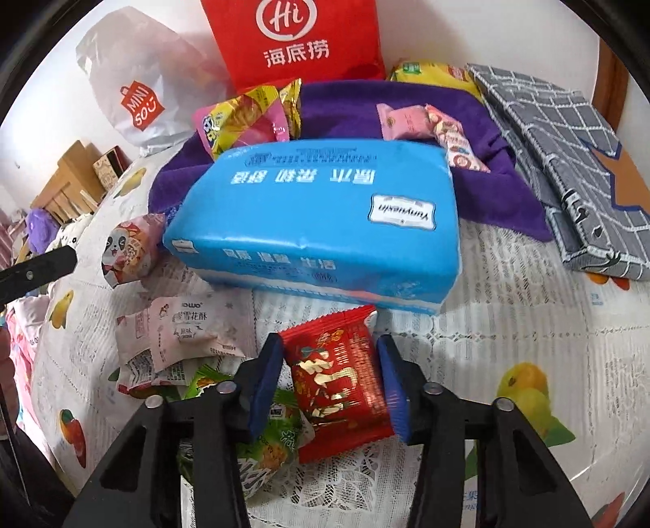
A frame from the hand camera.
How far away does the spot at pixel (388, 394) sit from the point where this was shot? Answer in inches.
About 3.6 inches.
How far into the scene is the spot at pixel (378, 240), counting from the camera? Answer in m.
The depth is 0.093 metres.
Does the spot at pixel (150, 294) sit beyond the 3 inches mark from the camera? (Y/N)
Y
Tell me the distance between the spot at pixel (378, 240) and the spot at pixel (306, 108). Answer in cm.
About 29.4 centimetres apart.
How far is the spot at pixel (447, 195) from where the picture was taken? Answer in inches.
3.9 inches.
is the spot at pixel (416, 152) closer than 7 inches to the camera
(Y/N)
Y
